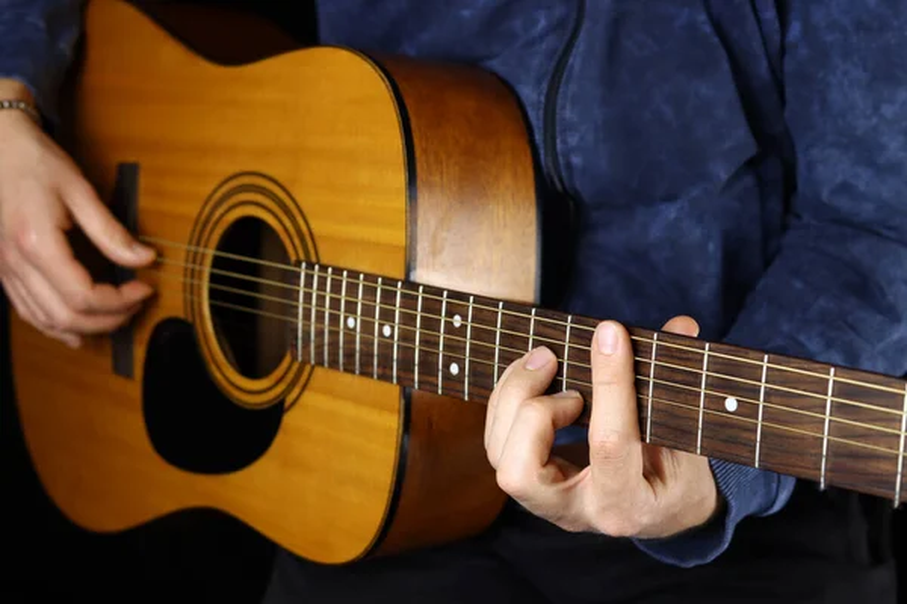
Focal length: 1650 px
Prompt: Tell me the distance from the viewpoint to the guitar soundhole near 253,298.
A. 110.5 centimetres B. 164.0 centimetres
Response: A.

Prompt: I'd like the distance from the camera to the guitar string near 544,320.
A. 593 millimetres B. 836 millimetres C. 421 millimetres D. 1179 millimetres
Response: B.

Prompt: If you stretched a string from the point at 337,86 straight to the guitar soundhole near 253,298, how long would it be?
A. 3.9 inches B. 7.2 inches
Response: B.

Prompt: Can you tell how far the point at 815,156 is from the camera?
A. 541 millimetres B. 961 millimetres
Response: B.

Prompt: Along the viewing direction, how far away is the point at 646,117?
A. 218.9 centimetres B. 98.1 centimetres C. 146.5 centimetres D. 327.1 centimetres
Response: B.

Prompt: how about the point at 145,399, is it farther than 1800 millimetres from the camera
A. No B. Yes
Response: A.

